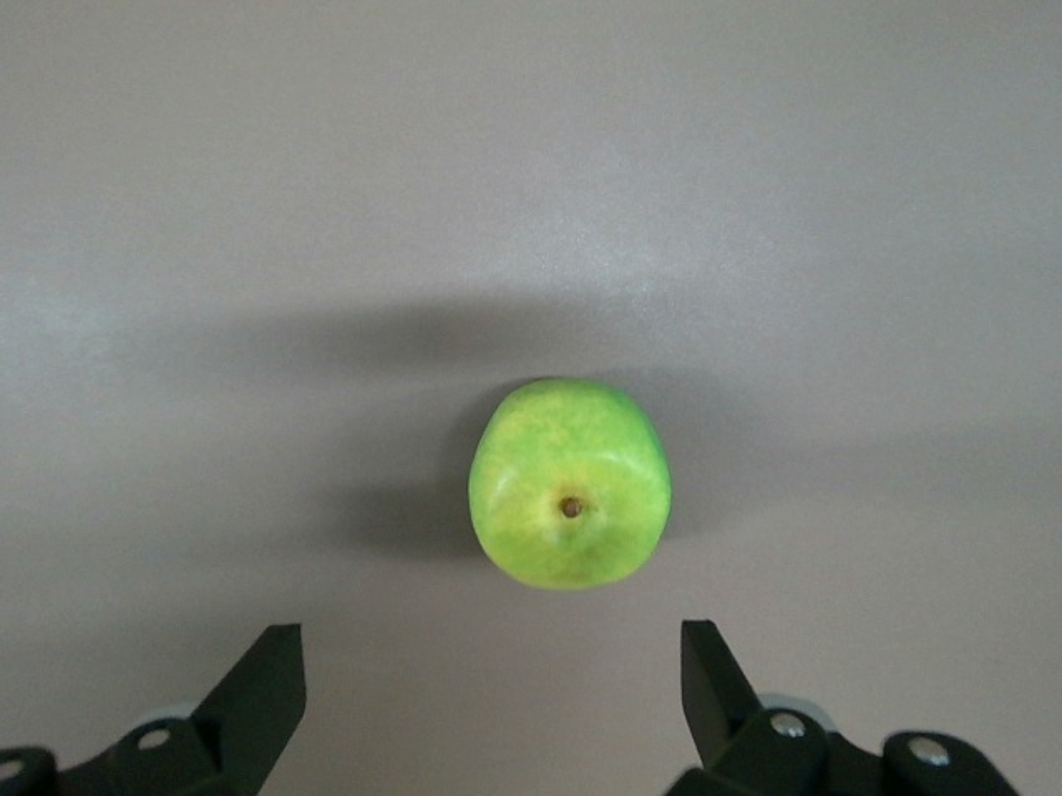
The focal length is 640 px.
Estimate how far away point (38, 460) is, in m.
0.29
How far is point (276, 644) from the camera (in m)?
0.14
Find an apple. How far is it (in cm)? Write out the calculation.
Location: (573, 481)
Endpoints: (569, 378), (569, 589)
Size in the image = 589 - 378 = 211 px
True size: about 8.0 cm
Distance = focal length * true size / size in the image = 640 * 8.0 / 211 = 24.3 cm
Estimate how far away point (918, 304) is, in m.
0.28
